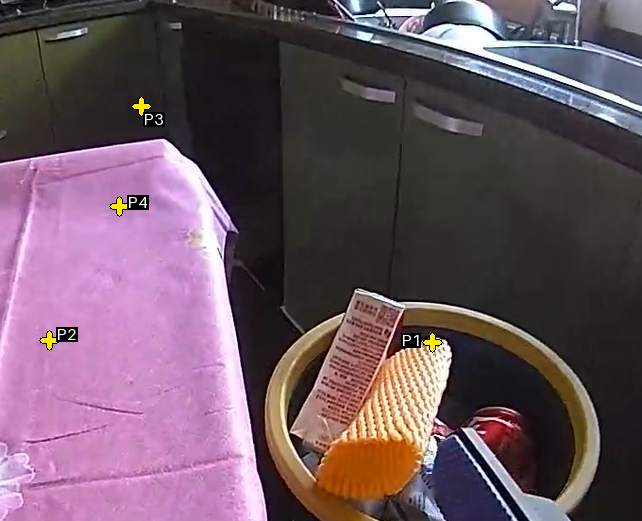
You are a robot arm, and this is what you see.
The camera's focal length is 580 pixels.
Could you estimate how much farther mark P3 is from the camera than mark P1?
146.8 cm

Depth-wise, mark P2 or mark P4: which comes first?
mark P2

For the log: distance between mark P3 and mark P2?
169.1 cm

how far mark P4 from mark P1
30.2 cm

